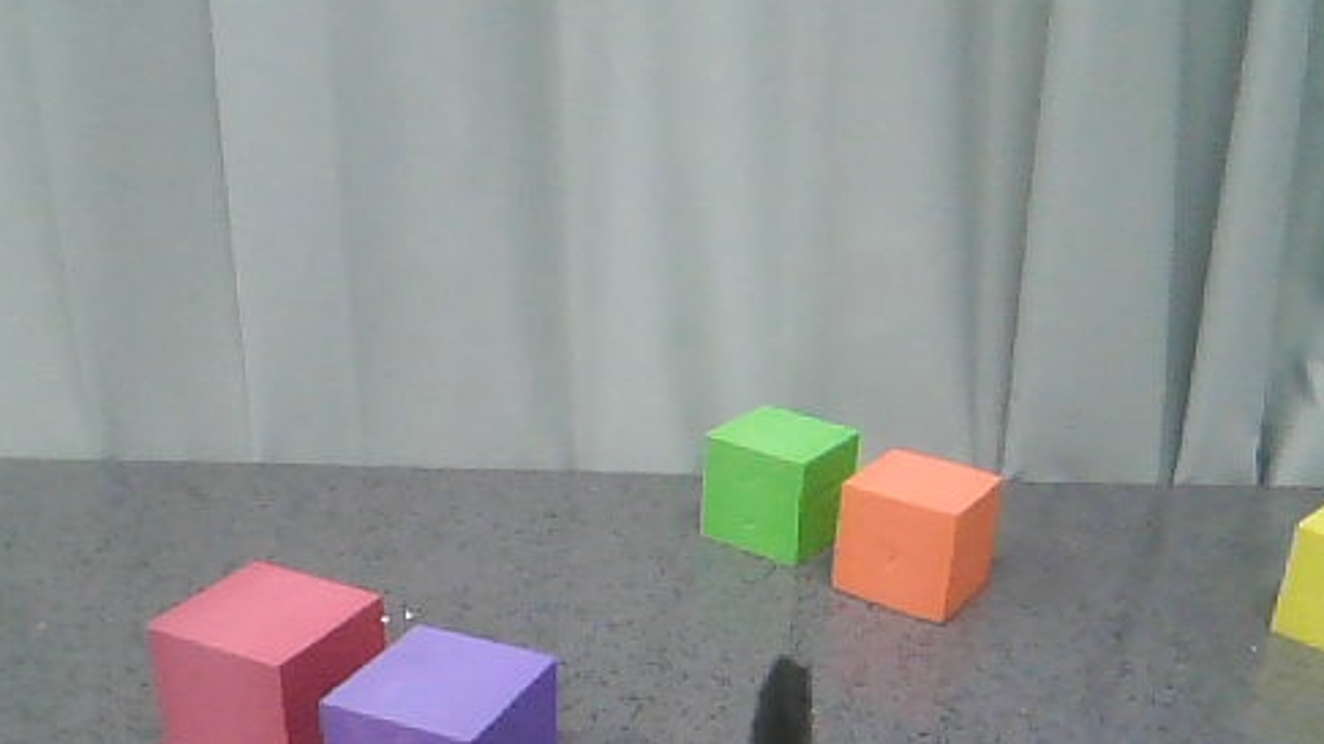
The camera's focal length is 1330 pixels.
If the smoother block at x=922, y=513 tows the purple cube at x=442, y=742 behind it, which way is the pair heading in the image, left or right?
Right
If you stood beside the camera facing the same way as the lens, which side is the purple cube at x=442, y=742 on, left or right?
Left
